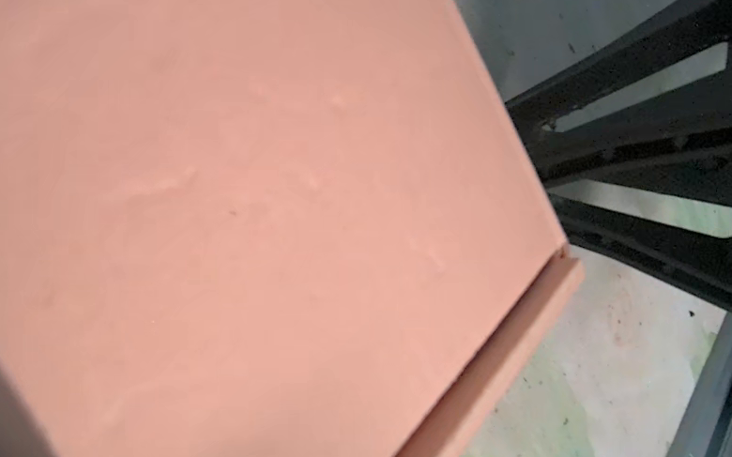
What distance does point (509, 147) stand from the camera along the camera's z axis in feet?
0.441

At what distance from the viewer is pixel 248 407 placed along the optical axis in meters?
0.087

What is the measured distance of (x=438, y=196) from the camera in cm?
12.0

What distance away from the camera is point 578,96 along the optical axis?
17.9cm

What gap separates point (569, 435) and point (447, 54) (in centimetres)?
12.6

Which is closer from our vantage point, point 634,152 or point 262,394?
point 262,394

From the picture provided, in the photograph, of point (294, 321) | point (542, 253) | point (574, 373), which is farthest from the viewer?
point (574, 373)

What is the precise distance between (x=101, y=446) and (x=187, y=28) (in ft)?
0.180

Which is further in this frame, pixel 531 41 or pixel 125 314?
pixel 531 41

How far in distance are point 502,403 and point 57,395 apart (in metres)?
0.138

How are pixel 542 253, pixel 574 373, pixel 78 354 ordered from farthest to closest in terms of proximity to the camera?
pixel 574 373 → pixel 542 253 → pixel 78 354

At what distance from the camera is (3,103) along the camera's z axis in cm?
7.1

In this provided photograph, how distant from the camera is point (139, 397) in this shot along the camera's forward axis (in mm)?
76

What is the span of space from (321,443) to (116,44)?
61 mm

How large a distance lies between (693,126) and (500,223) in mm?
49

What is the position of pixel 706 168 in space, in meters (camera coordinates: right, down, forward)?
(0.089, -0.015, 0.183)

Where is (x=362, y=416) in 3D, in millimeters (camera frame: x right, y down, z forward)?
(-1, 28, 99)

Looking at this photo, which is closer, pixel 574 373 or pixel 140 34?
pixel 140 34

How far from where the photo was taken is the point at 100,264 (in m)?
0.076

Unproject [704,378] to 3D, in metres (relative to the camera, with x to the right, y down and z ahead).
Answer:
(0.132, 0.056, 0.270)

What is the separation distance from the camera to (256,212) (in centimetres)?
9.1

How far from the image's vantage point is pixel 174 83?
87 millimetres

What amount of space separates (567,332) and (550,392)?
0.070 feet
